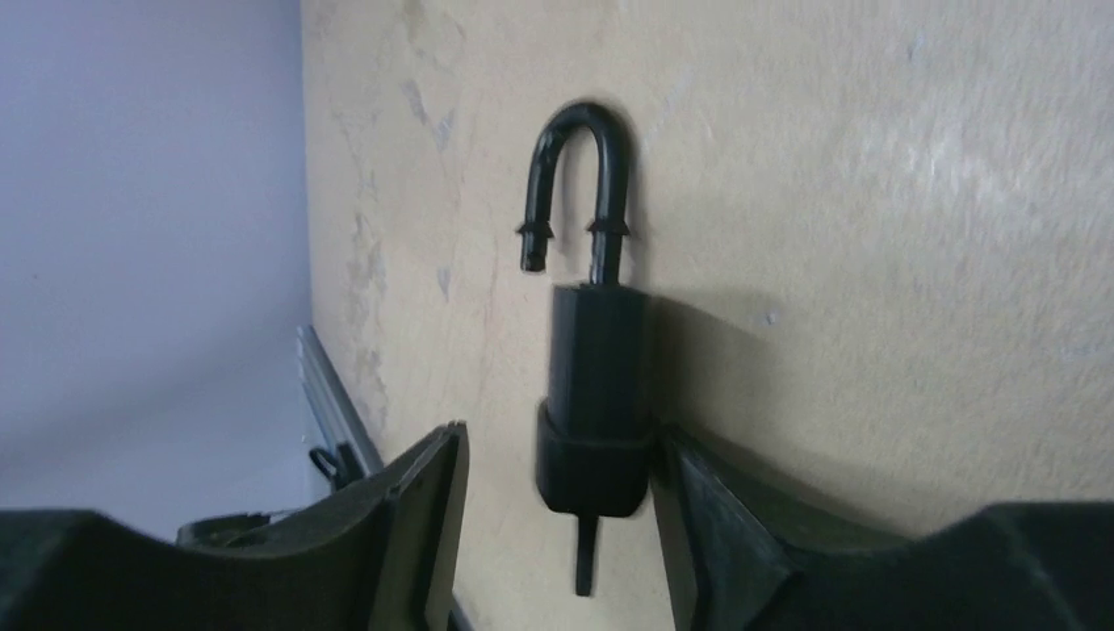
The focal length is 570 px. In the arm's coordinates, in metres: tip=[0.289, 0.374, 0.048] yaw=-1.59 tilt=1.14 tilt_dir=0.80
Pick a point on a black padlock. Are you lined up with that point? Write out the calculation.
Black padlock: pixel (593, 420)
Where the gripper would land, going straight down: (560, 424)
Gap right in the image ≈ 0.016 m
Gap up in the image ≈ 0.005 m
Image right, in the arm's axes = (cos(yaw), sin(yaw)) = (cos(-1.59), sin(-1.59)) = (-0.019, -1.000)
Image up, in the arm's axes = (-sin(yaw), cos(yaw)) = (1.000, -0.019)
Move = gap right · image right + gap up · image up = 0.016 · (-0.019, -1.000) + 0.005 · (1.000, -0.019) = (0.005, -0.016) m
Target = tip + move = (0.289, 0.374) + (0.005, -0.016) = (0.294, 0.358) m
Length of the move = √(0.005² + (-0.016)²) = 0.017 m
Lined up (within 0.02 m)? 0.017 < 0.02, so yes
